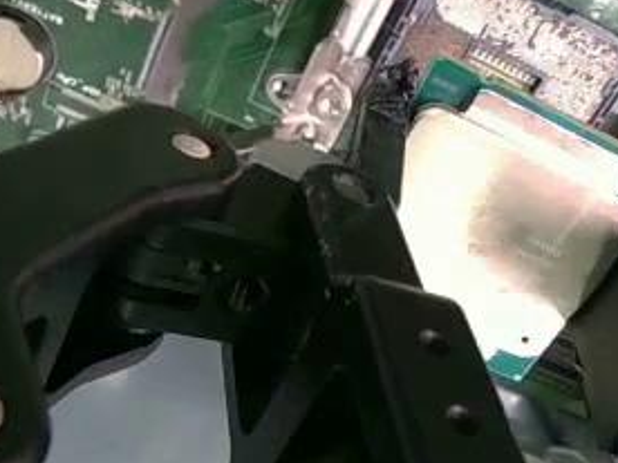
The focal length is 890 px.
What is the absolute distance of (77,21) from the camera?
9.20 inches

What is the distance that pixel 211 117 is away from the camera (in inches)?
9.55

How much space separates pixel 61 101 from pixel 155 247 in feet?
0.507

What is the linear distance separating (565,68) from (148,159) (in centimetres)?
14.3

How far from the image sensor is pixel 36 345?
9.0 centimetres

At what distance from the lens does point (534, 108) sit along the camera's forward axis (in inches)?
5.71

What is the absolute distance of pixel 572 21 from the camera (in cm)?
21.0

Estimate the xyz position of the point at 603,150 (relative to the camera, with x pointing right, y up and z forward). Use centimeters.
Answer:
(4.9, 1.4, 14.4)

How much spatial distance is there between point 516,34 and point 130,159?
0.450 feet

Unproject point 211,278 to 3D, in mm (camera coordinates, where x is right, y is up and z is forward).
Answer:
(-11, -6, 110)

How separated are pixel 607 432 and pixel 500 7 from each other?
0.116 meters

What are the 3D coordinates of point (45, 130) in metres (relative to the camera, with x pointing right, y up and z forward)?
(-0.070, 0.027, 0.253)

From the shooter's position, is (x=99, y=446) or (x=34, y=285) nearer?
(x=34, y=285)

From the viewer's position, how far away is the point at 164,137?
4.28 inches

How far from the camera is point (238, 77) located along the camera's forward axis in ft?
0.770

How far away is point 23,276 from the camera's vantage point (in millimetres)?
81

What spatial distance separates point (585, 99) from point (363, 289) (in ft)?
0.486

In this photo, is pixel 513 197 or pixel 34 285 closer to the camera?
pixel 34 285

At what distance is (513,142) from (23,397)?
9.6 cm

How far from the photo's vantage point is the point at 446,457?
0.074 metres

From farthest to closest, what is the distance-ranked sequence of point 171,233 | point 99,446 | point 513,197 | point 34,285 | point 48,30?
1. point 48,30
2. point 99,446
3. point 513,197
4. point 171,233
5. point 34,285

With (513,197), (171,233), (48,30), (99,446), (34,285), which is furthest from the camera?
(48,30)

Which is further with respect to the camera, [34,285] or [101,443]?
[101,443]
